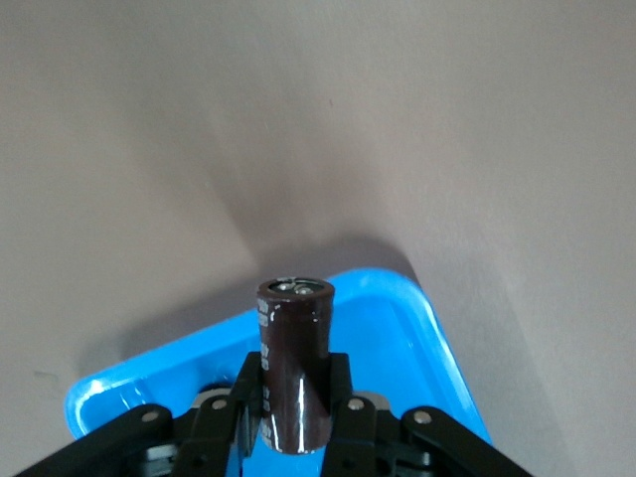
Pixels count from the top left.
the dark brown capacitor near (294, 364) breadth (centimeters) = 2.5
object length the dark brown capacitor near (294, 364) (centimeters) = 6.5
